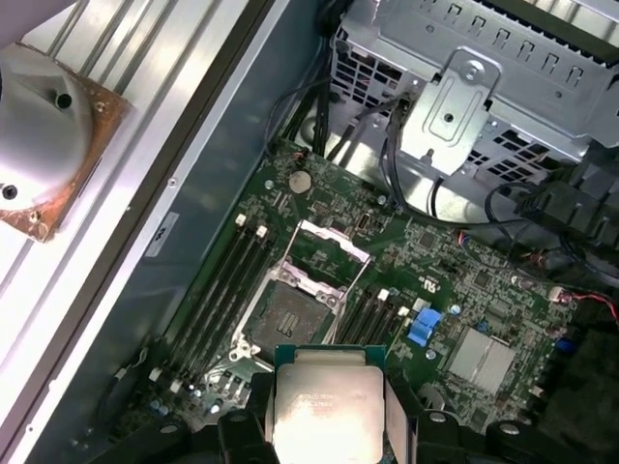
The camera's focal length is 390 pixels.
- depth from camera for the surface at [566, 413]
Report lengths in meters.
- 0.282 m.
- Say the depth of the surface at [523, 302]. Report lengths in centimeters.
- 33.2 cm.
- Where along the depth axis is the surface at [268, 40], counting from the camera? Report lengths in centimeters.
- 20.2 cm.
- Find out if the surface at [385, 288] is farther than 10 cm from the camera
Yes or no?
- Yes.
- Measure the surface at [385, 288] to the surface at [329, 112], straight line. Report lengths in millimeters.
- 173 mm.
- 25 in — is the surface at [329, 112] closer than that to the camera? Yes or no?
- Yes.
